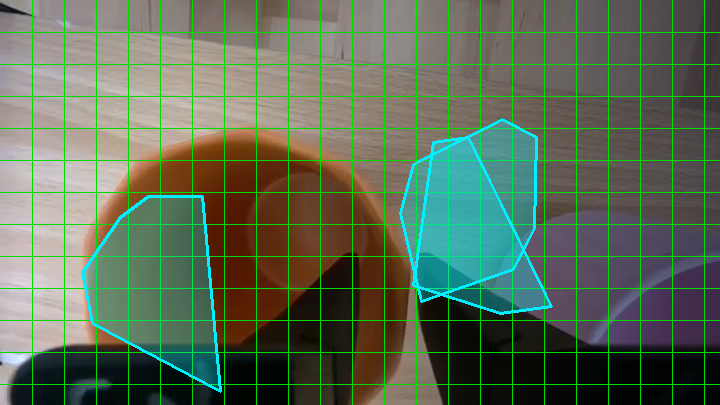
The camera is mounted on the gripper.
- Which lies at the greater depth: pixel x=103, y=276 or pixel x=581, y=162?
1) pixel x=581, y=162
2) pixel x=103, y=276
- 1
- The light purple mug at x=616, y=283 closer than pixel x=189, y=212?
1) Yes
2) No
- 1
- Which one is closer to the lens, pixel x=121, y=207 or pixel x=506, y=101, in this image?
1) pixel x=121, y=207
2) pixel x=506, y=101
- 1
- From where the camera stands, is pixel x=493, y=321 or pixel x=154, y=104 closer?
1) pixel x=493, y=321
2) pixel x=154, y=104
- 1
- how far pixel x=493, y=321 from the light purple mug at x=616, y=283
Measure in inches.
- 2 inches
